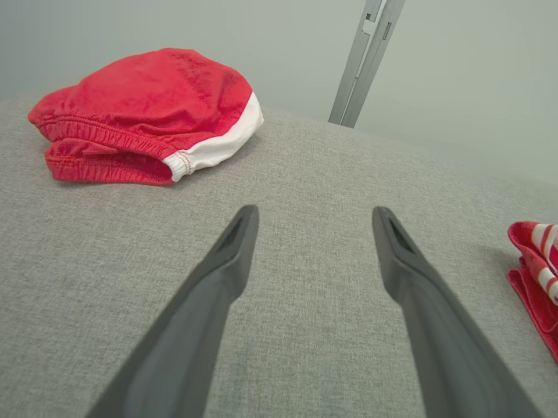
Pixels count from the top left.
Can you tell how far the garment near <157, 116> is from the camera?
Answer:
Roughly 22.7 centimetres from the viewpoint.
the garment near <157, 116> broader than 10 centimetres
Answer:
yep
